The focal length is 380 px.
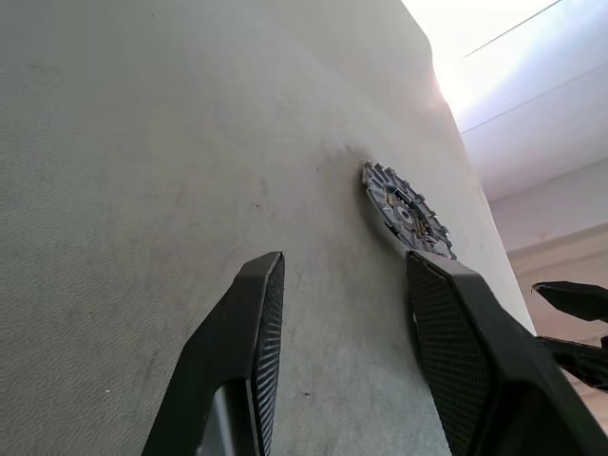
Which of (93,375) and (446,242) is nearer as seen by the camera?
(93,375)

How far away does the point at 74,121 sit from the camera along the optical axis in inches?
4.65

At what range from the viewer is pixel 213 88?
0.176 metres

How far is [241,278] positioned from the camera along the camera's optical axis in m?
0.100

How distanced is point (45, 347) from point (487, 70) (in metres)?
1.171

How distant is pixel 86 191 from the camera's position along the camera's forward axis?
0.113m

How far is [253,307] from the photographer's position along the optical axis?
8.0 cm

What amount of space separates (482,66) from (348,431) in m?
1.091

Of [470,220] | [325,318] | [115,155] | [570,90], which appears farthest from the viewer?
[570,90]

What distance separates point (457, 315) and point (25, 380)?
0.098 m

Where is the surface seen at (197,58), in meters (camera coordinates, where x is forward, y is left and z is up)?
(0.175, 0.052, 0.083)

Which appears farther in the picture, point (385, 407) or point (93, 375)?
point (385, 407)

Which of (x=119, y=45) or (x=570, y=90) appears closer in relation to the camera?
(x=119, y=45)

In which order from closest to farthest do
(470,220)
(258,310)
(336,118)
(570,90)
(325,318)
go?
(258,310) → (325,318) → (336,118) → (470,220) → (570,90)

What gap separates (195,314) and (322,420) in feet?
0.235

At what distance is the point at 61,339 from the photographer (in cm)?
9.4

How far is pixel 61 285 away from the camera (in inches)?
3.86

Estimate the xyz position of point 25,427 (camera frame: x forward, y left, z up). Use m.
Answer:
(0.083, 0.064, -0.044)

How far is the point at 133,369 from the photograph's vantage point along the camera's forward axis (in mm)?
104

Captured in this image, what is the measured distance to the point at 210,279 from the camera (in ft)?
0.445

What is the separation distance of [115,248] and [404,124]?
357 mm

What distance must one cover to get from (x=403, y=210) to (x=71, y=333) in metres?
0.224

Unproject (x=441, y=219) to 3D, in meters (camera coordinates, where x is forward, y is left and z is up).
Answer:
(0.383, -0.139, 0.012)
